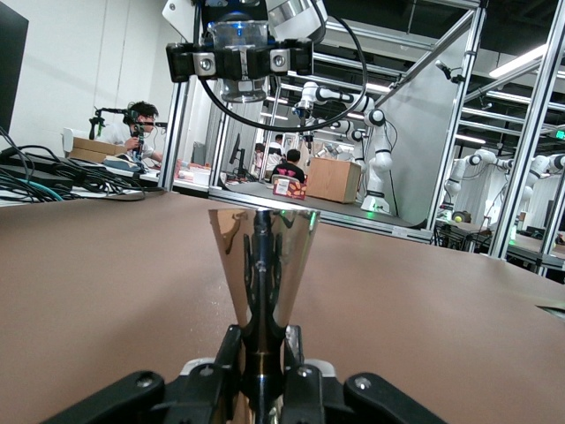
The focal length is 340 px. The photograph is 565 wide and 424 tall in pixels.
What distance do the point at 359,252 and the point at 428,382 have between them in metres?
0.523

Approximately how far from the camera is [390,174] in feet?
8.215

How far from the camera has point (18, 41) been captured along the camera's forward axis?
2.960ft

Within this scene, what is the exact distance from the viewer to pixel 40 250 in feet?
1.294

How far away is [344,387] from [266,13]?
1.066 ft

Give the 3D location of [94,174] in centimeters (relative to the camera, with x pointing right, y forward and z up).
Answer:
(-53.1, 94.0, 11.4)

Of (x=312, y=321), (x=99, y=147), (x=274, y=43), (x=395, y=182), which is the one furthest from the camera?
(x=395, y=182)

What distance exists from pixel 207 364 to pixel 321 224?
1.060 metres

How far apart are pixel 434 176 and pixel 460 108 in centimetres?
37.4

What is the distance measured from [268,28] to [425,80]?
2.404m

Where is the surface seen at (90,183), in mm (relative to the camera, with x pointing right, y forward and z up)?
(-547, 951, 91)

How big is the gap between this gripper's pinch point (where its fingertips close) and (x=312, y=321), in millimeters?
199

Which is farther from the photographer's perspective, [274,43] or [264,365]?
[274,43]

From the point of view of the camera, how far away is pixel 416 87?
2548 millimetres

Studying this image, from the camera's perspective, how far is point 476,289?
646 mm

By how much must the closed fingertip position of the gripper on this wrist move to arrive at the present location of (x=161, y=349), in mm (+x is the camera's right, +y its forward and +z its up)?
(-81, 85, -36)

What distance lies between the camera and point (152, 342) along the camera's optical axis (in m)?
0.256

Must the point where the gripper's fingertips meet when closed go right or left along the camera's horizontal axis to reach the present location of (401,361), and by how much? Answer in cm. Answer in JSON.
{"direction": "right", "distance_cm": 11.3}

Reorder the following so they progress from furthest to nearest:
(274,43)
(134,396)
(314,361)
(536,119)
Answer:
(536,119), (274,43), (314,361), (134,396)

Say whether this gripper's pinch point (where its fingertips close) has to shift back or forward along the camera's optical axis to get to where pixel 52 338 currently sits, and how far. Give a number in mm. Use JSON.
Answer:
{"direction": "forward", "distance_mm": 71}

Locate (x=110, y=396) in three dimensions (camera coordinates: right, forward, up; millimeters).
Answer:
(-53, 102, -54)

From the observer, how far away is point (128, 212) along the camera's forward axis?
28.41 inches

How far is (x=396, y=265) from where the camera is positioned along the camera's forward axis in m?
0.726

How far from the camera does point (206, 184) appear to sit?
75.00 inches

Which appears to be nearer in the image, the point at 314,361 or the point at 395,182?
the point at 314,361

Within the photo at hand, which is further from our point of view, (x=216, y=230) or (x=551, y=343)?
(x=551, y=343)

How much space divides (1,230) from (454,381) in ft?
1.791
